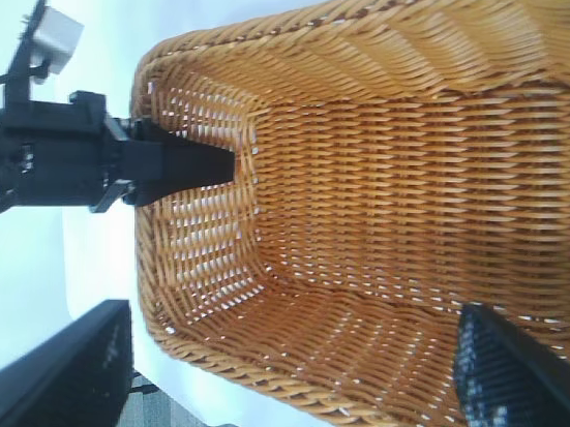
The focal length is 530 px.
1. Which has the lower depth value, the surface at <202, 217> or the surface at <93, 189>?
The surface at <93, 189>
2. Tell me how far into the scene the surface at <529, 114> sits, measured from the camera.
25.0 cm
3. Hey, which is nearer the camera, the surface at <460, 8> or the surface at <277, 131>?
The surface at <460, 8>
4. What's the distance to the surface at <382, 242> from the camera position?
31.7 cm
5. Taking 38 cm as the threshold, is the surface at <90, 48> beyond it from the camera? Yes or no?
Yes
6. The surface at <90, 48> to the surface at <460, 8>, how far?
49.4 cm
